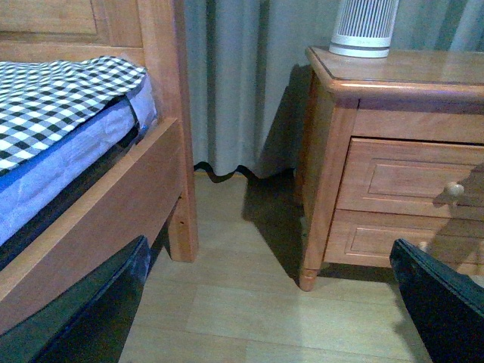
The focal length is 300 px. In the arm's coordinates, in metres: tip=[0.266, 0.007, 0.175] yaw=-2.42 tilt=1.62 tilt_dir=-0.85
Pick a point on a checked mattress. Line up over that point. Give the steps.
Checked mattress: at (53, 99)
Where the gripper would land: below the picture
Gap right in the picture ~ -0.220 m
Gap up in the picture ~ 0.262 m
Picture right, in the arm's axes = (cos(yaw), sin(yaw)) = (cos(-2.42), sin(-2.42)) = (-0.751, -0.661)
Picture up, in the arm's axes = (-sin(yaw), cos(yaw)) = (0.661, -0.751)
Move = gap right * picture right + gap up * picture up = -0.220 * (-0.751, -0.661) + 0.262 * (0.661, -0.751) = (0.338, -0.051) m
New position = tip + move = (0.266, 0.007) + (0.338, -0.051) = (0.604, -0.044) m
Distance to move = sqrt(0.338**2 + (-0.051)**2) = 0.342 m
Lined up already (within 0.02 m)? 0.342 >= 0.02, so no
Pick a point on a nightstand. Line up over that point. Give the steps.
Nightstand: at (325, 151)
Where the gripper would land: below the picture
Gap right in the picture ~ 0.131 m
Gap up in the picture ~ 0.384 m
Picture right, in the arm's axes = (cos(yaw), sin(yaw)) = (cos(-2.42), sin(-2.42)) = (-0.751, -0.661)
Picture up, in the arm's axes = (-sin(yaw), cos(yaw)) = (0.661, -0.751)
Move = gap right * picture right + gap up * picture up = 0.131 * (-0.751, -0.661) + 0.384 * (0.661, -0.751) = (0.155, -0.375) m
New position = tip + move = (0.266, 0.007) + (0.155, -0.375) = (0.421, -0.368) m
Distance to move = sqrt(0.155**2 + (-0.375)**2) = 0.406 m
Lined up already (within 0.02 m)? 0.406 >= 0.02, so no
